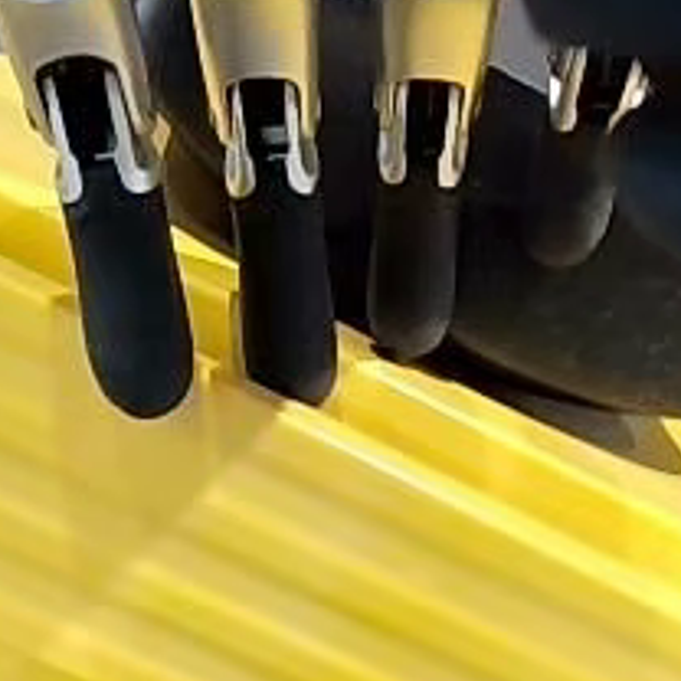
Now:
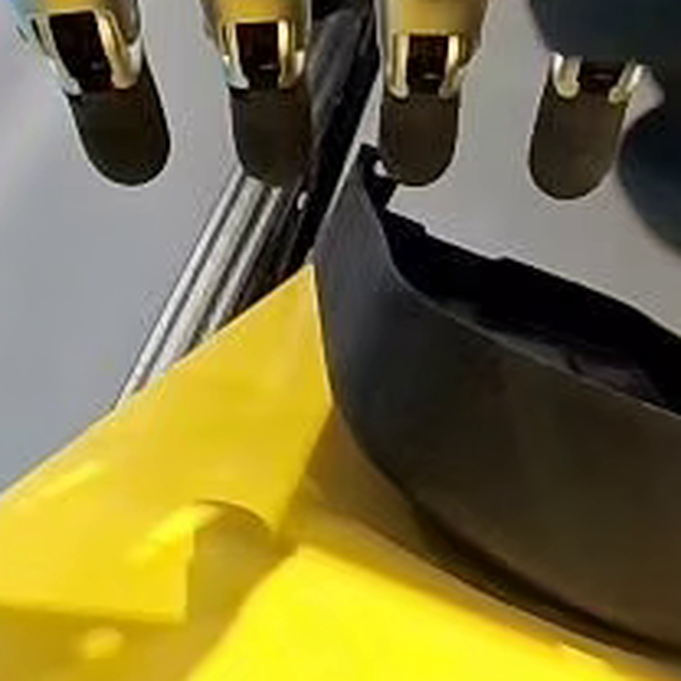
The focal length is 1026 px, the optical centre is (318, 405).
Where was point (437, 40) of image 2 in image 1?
on the gripper
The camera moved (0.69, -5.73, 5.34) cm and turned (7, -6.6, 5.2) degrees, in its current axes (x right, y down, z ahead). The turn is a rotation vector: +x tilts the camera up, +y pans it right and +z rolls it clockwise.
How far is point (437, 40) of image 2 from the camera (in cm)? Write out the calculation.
In image 1: it moves with the camera, so can't triangulate
Estimated depth ≈ 15.3 cm
